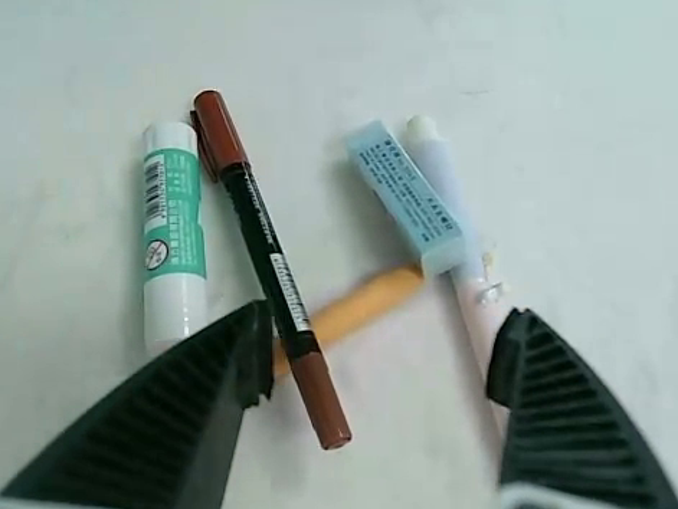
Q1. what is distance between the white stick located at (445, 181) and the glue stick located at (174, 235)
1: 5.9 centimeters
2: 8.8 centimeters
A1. 2: 8.8 centimeters

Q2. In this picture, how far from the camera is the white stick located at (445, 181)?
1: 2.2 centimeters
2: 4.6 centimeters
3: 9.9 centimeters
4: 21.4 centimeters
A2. 4: 21.4 centimeters

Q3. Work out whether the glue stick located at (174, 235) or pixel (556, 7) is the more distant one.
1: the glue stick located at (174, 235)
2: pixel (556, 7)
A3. 2: pixel (556, 7)

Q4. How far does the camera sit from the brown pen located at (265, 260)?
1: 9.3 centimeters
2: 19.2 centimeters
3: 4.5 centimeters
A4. 2: 19.2 centimeters

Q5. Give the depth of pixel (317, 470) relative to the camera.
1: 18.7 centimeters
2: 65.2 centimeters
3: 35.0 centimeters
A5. 1: 18.7 centimeters

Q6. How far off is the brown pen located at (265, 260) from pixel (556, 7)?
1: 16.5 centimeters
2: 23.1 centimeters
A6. 1: 16.5 centimeters

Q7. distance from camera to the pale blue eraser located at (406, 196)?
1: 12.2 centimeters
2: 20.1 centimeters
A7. 2: 20.1 centimeters

